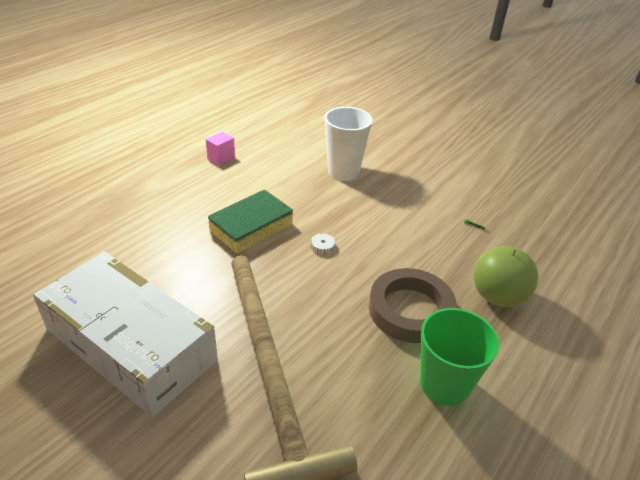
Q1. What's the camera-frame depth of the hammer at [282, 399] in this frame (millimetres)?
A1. 615 mm

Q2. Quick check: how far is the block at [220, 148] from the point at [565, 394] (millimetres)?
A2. 653 mm

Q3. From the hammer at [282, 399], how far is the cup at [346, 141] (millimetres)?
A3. 459 mm

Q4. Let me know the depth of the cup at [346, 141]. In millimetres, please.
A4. 921 mm

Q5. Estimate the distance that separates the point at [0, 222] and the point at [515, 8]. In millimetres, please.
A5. 1548 mm

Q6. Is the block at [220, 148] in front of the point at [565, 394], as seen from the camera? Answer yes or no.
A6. no

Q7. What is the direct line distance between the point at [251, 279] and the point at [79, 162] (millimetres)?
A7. 443 mm

